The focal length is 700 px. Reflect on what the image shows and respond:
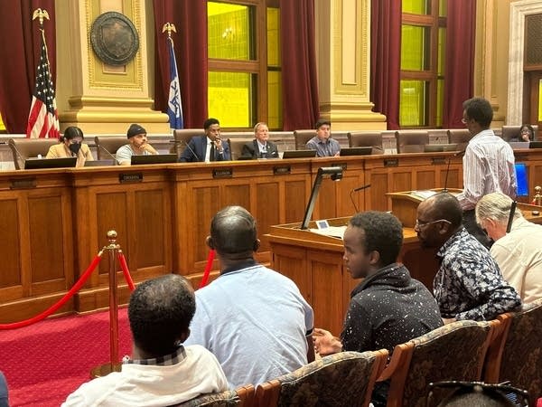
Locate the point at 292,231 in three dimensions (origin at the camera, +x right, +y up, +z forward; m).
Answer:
(0.12, -0.15, 3.84)

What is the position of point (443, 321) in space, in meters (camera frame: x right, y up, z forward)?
(0.58, -0.40, 2.37)

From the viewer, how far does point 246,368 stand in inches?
77.0

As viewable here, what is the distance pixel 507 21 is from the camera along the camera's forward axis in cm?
1188

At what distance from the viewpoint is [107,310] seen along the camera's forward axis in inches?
197

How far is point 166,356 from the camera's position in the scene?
152 centimetres

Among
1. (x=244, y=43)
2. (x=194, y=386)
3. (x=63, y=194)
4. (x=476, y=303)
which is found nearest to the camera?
(x=194, y=386)

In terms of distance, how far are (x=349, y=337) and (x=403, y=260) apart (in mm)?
1844

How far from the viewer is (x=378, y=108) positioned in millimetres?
10516

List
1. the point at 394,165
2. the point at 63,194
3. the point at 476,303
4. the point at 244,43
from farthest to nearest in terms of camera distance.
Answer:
1. the point at 244,43
2. the point at 394,165
3. the point at 63,194
4. the point at 476,303

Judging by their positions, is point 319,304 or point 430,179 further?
point 430,179

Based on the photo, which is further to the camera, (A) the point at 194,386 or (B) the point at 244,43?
(B) the point at 244,43

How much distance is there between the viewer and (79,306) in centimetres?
490

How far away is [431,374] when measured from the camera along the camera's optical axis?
2.06 meters

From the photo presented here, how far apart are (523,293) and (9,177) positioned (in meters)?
3.29

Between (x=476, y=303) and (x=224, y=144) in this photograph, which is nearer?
(x=476, y=303)

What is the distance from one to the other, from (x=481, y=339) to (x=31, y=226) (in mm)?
3416

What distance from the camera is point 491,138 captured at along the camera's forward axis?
3859mm

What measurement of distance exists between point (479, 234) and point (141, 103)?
516cm

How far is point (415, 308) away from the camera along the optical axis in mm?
2152

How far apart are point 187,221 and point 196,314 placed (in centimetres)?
341

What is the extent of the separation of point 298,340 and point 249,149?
229 inches

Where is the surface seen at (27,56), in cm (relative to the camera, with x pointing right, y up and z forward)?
(-254, 153, 732)
